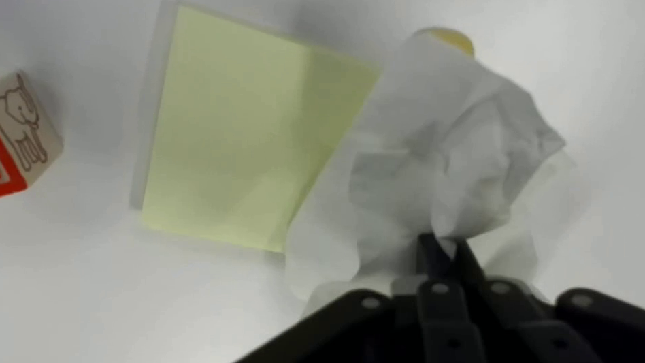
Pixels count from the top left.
Q1. Range to the serviette at (393, 130), in m? Digits only.
A1. 0.150

Q2. Which lies at the greater depth: the spot at (495, 85) or the spot at (335, 102)?
A2. spot at (335, 102)

Q3. Compare the spot at (229, 217) with the spot at (392, 180): which one is closer to the camera?
A3. spot at (392, 180)

Q4. In this picture, how far from the camera is the spot at (270, 243), in m? Digits only.
A4. 0.193

Q5. 0.38 m: is the spot at (44, 81) farther than that from the camera?
A5. No.

Q6. Please report the distance between the lens and the spot at (416, 161). (Unit: m) Digits only.
A6. 0.151

Q7. Not the pixel distance, the real one: how far is the spot at (495, 85) from the serviette at (393, 130), in m? Digits only.
A7. 0.032

Q8. How long would a straight line from the spot at (229, 217) to the spot at (335, 102) be, in m? Digits only.
A8. 0.058

